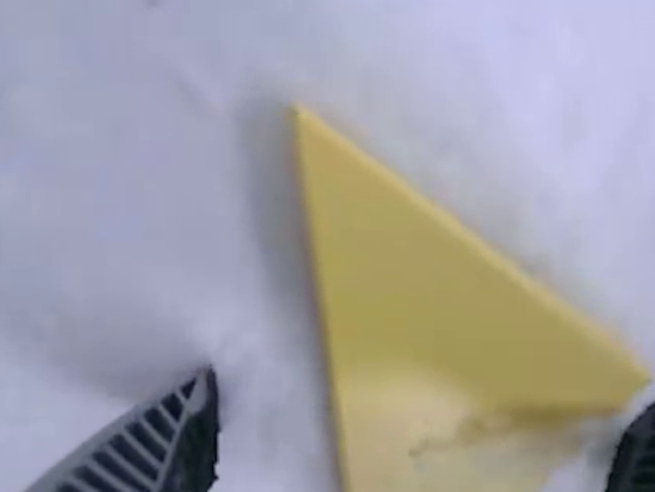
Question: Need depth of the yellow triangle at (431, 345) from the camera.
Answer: 0.119 meters

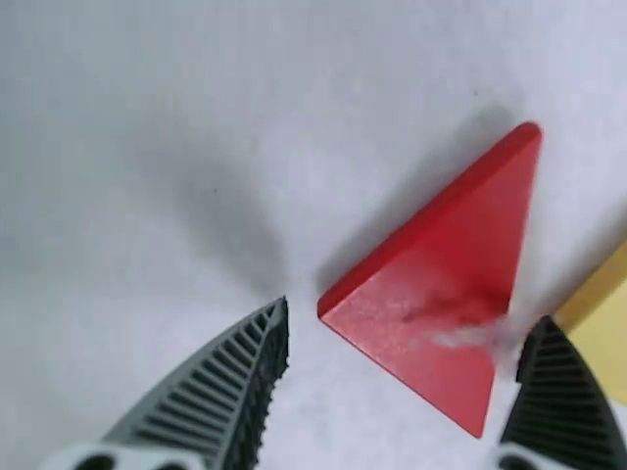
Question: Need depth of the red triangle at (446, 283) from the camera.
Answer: 0.112 meters

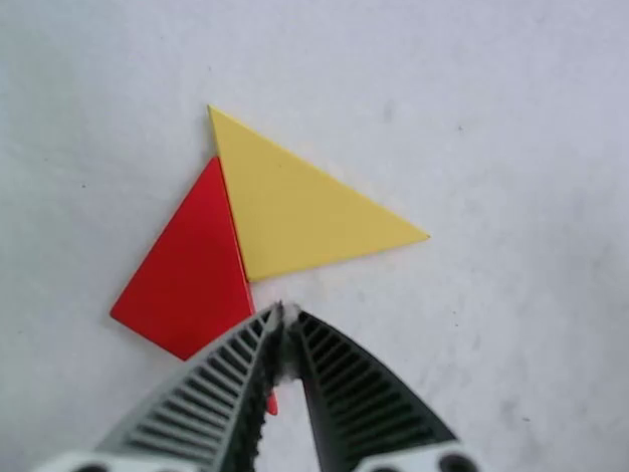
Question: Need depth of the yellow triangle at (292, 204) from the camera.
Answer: 0.156 meters

